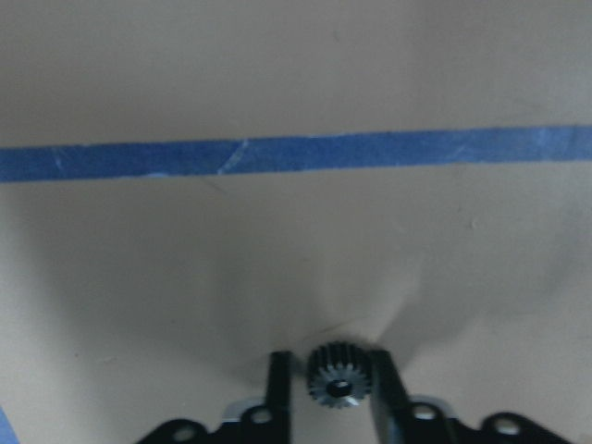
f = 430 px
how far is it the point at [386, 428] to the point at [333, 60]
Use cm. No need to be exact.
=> roughly 9 centimetres
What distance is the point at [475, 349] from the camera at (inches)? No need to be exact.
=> I'd estimate 6 inches.
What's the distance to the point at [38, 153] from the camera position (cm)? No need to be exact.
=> Roughly 12 centimetres from the viewpoint.
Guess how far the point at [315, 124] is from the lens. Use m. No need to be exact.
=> It's roughly 0.11 metres from the lens.
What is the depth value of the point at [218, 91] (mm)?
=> The point at [218, 91] sits about 110 millimetres away.
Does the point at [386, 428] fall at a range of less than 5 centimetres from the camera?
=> No
